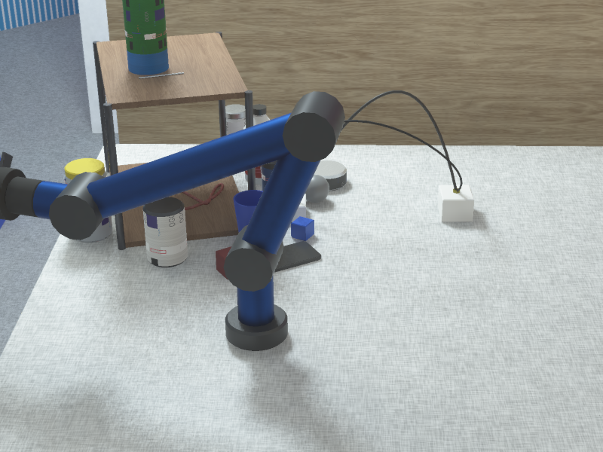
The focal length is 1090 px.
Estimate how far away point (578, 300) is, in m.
1.848
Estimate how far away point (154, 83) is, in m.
1.978
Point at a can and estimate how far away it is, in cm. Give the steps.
Position in the image: (165, 232)
Edges: (145, 234), (185, 230)
Span in the image = sqrt((185 - 145)**2 + (234 - 230)**2) = 40 px
Real span ~ 7.2 cm
Distance from the camera = focal length * real span / span in the image = 1090 * 7.2 / 40 = 196.2 cm
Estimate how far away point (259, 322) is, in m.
1.721
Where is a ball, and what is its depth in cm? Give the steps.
Position in the image: (317, 189)
Edges: (312, 202), (324, 177)
Span in the image = sqrt((324 - 312)**2 + (202 - 177)**2) = 28 px
Real span ~ 5.4 cm
Distance from the camera = focal length * real span / span in the image = 1090 * 5.4 / 28 = 210.2 cm
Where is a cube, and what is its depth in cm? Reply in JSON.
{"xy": [302, 228], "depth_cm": 203.3}
